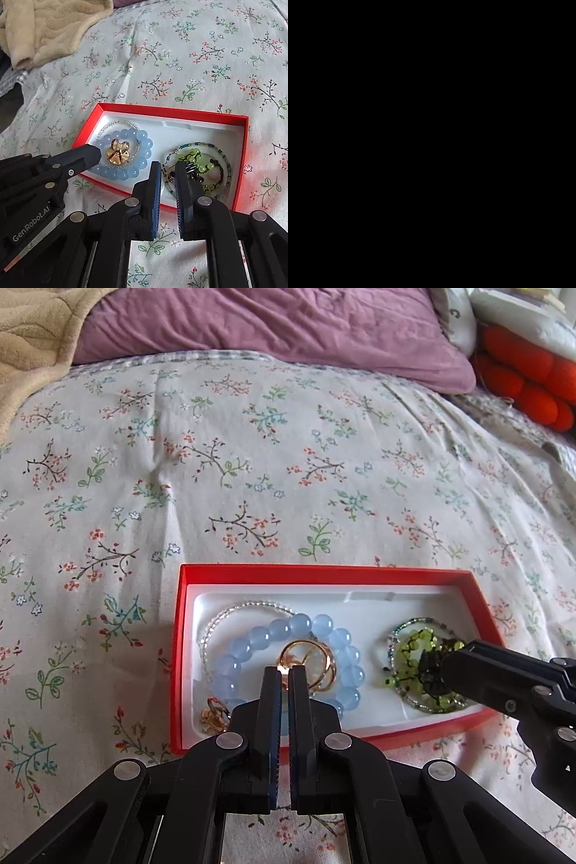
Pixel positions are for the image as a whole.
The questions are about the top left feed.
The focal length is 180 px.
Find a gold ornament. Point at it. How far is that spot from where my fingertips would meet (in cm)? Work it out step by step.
Where the fingertips would meet: at (170, 171), depth ≈ 12.9 cm
Gold ornament: at (118, 153), depth ≈ 18.9 cm
Forward = object depth − fingertip depth = 18.9 − 12.9 = 6.0 cm
Right of the fingertips ≈ -5.7 cm
Down from the fingertips ≈ -0.2 cm
Distance = √(forward² + right² + down²) = √(6.0² + (-5.7)² + (-0.2)²) = 8.3 cm
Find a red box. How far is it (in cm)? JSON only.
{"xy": [168, 111], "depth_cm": 19.5}
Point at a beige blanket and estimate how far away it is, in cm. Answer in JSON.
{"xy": [58, 12], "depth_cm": 52.2}
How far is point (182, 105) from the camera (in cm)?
25.8
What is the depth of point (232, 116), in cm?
16.6
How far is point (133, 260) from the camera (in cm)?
15.6
